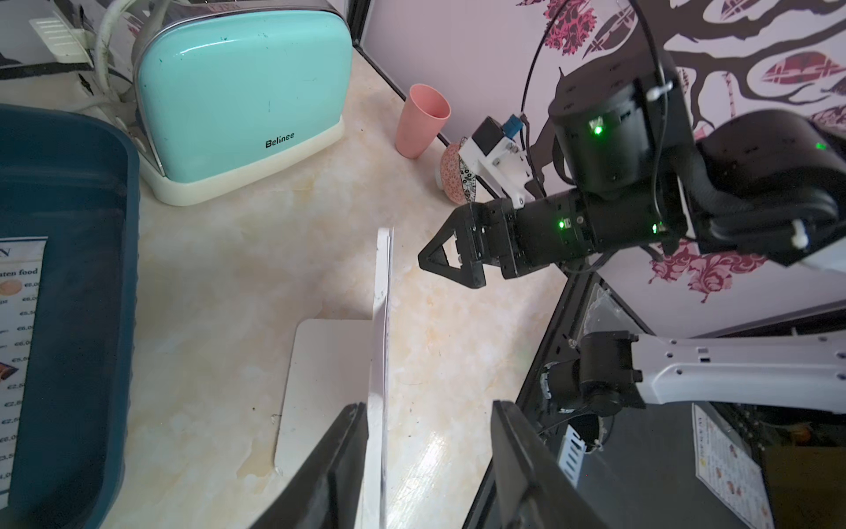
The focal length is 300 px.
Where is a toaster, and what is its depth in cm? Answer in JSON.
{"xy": [239, 70], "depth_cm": 28.6}
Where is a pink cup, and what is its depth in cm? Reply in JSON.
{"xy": [412, 131], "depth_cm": 52.2}
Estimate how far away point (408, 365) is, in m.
0.401
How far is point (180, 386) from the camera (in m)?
0.288
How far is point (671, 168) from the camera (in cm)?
19.5
